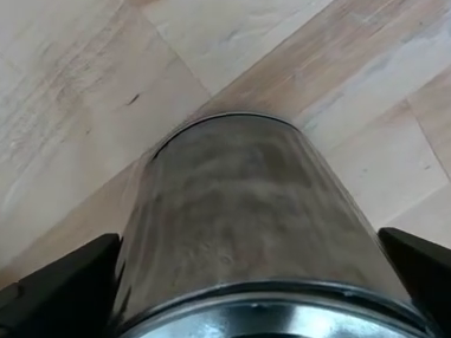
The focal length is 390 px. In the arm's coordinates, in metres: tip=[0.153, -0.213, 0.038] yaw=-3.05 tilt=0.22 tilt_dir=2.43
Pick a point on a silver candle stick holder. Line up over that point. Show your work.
Silver candle stick holder: pixel (250, 221)
Where the gripper would land: (218, 171)
Error right in the image ≈ -0.004 m
Error up in the image ≈ 0.022 m, after correcting for the viewing angle (in raw pixels, the point is below the landing spot)
Image right, in the arm's axes = (cos(yaw), sin(yaw)) = (cos(-3.05), sin(-3.05)) = (-0.996, -0.091)
Image up, in the arm's axes = (-sin(yaw), cos(yaw)) = (0.091, -0.996)
Move = error right × image right + error up × image up = -0.004 × (-0.996, -0.091) + 0.022 × (0.091, -0.996) = (0.006, -0.022) m
Goal = tip + move = (0.153, -0.213) + (0.006, -0.022) = (0.159, -0.235) m
Distance to move = √(0.006² + (-0.022)²) = 0.023 m
Lined up already (within 0.02 m)? 0.023 ≥ 0.02, so no
